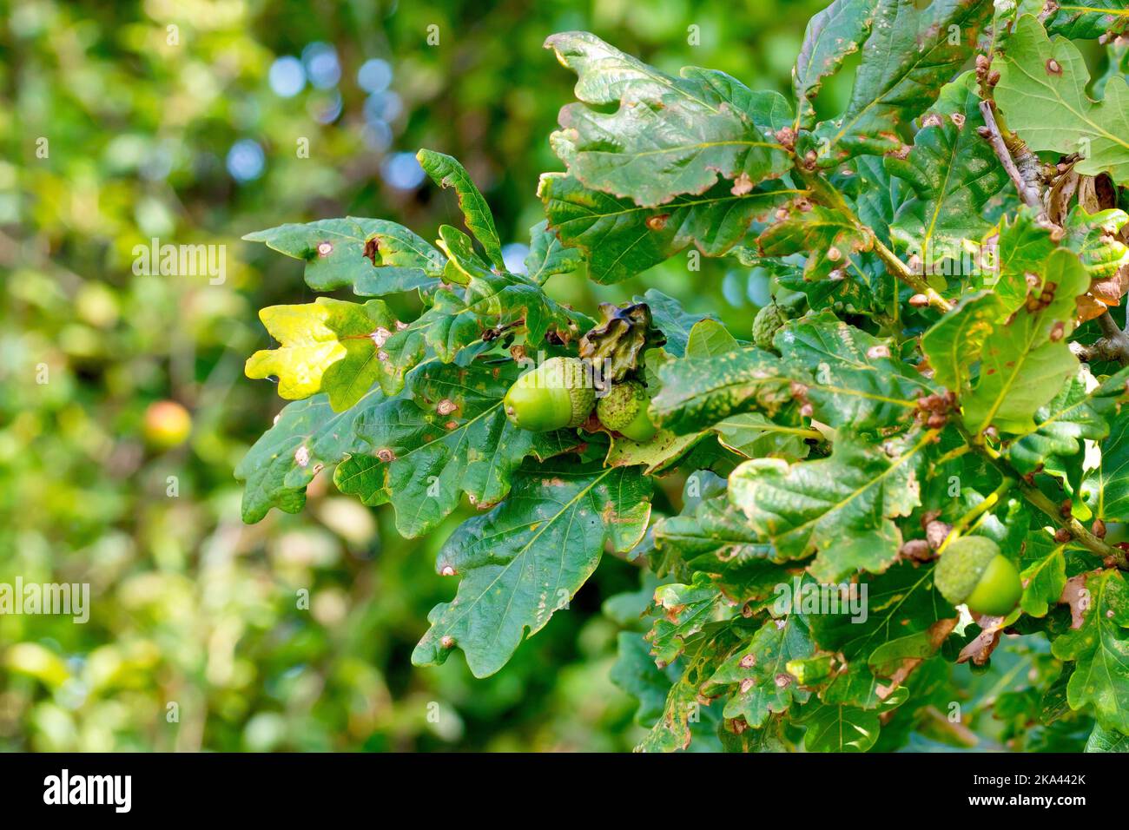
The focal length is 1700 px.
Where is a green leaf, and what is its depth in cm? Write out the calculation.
Location: (786, 378)
Edges: (659, 390), (921, 376)
Apparent size = √((921 - 659)² + (390 - 376)²) = 262 px
Real size ≈ 6.5 cm
Distance from the camera = focal length × real size / apparent size = 1700 × 6.5 / 262 = 42.2 cm
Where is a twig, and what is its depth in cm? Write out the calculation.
Location: (880, 248)
Edges: (797, 167), (947, 311)
Apparent size = √((947 - 797)² + (311 - 167)²) = 208 px
Real size ≈ 5.5 cm
Distance from the camera = focal length × real size / apparent size = 1700 × 5.5 / 208 = 45.0 cm
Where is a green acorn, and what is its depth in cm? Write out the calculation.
Location: (978, 576)
Edges: (941, 553), (1017, 601)
Apparent size = √((1017 - 941)² + (601 - 553)²) = 90 px
Real size ≈ 2.1 cm
Distance from the camera = focal length × real size / apparent size = 1700 × 2.1 / 90 = 39.7 cm
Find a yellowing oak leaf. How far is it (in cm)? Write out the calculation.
Location: (324, 349)
Edges: (247, 365), (395, 329)
Apparent size = √((395 - 247)² + (365 - 329)²) = 152 px
Real size ≈ 4.3 cm
Distance from the camera = focal length × real size / apparent size = 1700 × 4.3 / 152 = 48.1 cm
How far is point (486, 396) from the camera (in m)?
0.483
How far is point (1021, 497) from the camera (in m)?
0.433
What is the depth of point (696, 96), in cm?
44.3
